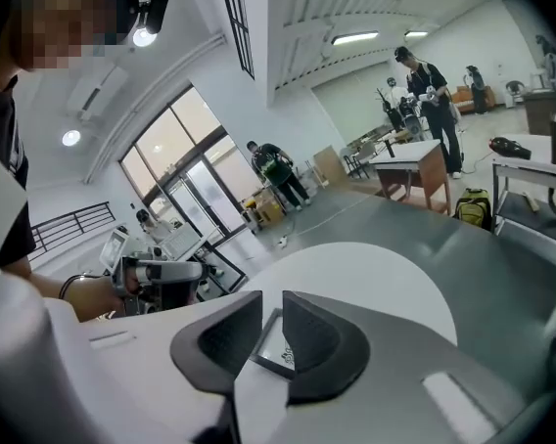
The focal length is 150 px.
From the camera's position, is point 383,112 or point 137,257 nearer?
point 137,257

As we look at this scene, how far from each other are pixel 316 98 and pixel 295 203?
2815mm

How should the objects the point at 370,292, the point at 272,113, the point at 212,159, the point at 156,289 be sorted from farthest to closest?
the point at 212,159 → the point at 272,113 → the point at 370,292 → the point at 156,289

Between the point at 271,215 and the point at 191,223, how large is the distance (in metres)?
2.566

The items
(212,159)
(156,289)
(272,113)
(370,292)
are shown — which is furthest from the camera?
(212,159)

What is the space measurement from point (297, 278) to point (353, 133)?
4336 mm

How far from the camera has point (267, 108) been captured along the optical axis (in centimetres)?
302.1

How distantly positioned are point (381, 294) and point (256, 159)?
2.681m

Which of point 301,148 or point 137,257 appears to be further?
point 301,148

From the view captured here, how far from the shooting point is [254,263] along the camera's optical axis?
207.8 centimetres

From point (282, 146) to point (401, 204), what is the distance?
291.5 cm

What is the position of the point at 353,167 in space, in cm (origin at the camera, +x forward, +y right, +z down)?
(329.8, 186.6, -131.5)

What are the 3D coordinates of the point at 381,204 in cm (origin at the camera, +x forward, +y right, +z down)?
(143.9, 112.7, -18.0)

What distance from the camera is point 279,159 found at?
2.543m

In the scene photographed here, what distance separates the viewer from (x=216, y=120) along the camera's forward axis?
3200 millimetres

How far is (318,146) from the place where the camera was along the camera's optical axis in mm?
3368

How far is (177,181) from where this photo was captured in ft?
11.917

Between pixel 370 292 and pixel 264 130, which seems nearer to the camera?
pixel 370 292

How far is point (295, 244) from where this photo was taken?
187.1 centimetres

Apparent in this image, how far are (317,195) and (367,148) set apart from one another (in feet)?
4.423

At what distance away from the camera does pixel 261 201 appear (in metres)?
3.284

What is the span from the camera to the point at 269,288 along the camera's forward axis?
15.23 inches

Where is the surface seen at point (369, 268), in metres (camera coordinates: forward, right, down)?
(0.264, 0.181, 0.092)
